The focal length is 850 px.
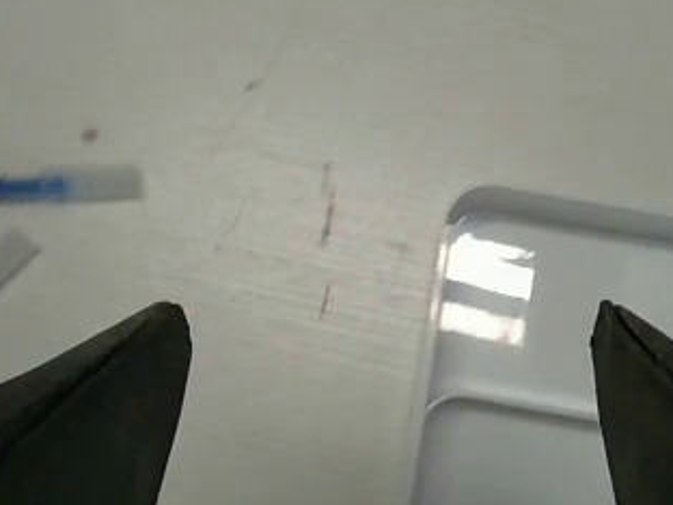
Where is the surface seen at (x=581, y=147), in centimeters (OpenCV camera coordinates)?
(10.8, -4.6, 36.3)

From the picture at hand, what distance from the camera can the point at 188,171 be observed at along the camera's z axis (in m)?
0.377

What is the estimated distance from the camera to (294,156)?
374 millimetres

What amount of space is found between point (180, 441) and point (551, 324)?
0.532 feet

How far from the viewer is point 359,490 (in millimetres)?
351

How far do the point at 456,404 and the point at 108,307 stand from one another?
153 mm

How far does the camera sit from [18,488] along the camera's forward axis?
0.092 metres

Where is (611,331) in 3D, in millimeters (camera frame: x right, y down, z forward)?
(44, 13, 132)

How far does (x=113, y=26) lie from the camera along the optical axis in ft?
1.279

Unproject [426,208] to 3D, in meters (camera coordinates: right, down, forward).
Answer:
(0.040, -0.019, 0.366)

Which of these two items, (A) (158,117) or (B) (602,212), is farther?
(A) (158,117)

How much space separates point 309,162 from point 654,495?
0.281 meters

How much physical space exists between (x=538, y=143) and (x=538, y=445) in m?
0.130

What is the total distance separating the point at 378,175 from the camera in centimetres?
37.0

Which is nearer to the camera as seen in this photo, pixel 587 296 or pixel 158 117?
pixel 587 296

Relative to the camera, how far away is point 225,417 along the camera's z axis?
36.1 cm

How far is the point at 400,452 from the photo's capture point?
352 millimetres

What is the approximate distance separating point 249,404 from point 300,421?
23 mm

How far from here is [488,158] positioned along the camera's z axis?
366 millimetres

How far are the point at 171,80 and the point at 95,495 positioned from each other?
0.967 feet

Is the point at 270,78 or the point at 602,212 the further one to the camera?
the point at 270,78
